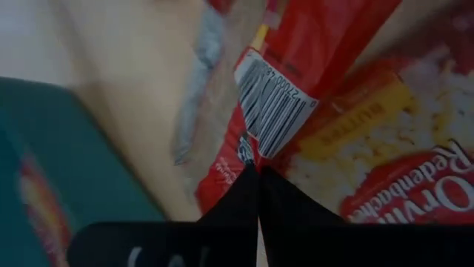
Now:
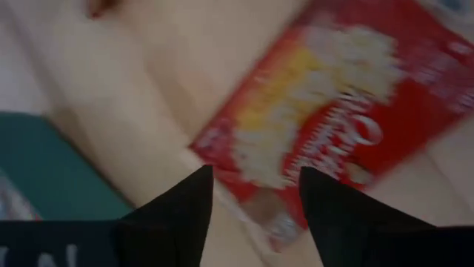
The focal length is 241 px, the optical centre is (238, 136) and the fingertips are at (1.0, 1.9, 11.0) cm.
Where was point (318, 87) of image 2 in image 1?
[408, 132]
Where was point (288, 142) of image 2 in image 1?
[355, 184]
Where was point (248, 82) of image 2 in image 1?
[324, 107]
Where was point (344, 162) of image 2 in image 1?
[416, 220]
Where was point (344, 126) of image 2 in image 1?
[429, 183]
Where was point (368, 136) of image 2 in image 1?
[456, 200]
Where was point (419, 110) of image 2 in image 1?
out of view
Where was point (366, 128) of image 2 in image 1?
[456, 191]
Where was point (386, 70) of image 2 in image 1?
out of view
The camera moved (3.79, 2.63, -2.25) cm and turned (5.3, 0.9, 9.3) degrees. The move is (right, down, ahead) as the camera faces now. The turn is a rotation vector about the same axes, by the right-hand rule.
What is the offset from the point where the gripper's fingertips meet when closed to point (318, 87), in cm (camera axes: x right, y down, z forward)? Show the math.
In image 1: (408, 132)
Lens distortion: small
With the camera's turn undone = (408, 132) rotated by (-5.3, -0.9, -9.3) degrees = (401, 127)
Parallax in x = 401 − 318 = 83 px
Pixels from centre = 401 − 238 = 163 px
Depth = (focal length × move right − pixels from centre × move ahead) ÷ parallax = (241 × 3.79 − 163 × (-2.25)) ÷ 83 = (913.39 − (-366.75)) ÷ 83 = 1280.14 ÷ 83 = 15.4 cm
Right of the camera = (x − centre x) × depth ÷ focal length = (318 − 238) × 15.4 ÷ 241 = 5.1 cm
Down from the camera = (y − centre y) × depth ÷ focal length = (87 − 136) × 15.4 ÷ 241 = -3.1 cm
From the fingertips = (right, down, depth) − fingertips = (5.1, -3.1, 15.4) − (1.0, 1.9, 11.0) = (4.1, -5.0, 4.4) cm
Would closing now pinch that exact spot? no
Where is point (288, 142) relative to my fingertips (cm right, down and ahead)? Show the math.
In image 1: (355, 184)
Lens distortion: small
With the camera's turn undone = (355, 184) rotated by (-5.3, -0.9, -9.3) degrees = (361, 187)
Parallax in x = 361 − 288 = 73 px
Pixels from centre = 361 − 238 = 123 px
Depth = (focal length × move right − pixels from centre × move ahead) ÷ parallax = (241 × 3.79 − 123 × (-2.25)) ÷ 73 = (913.39 − (-276.75)) ÷ 73 = 1190.14 ÷ 73 = 16.3 cm
Right of the camera = (x − centre x) × depth ÷ focal length = (288 − 238) × 16.3 ÷ 241 = 3.4 cm
Down from the camera = (y − centre y) × depth ÷ focal length = (142 − 136) × 16.3 ÷ 241 = 0.4 cm
From the fingertips = (right, down, depth) − fingertips = (3.4, 0.4, 16.3) − (1.0, 1.9, 11.0) = (2.4, -1.5, 5.3) cm
Would closing now pinch that exact spot? no
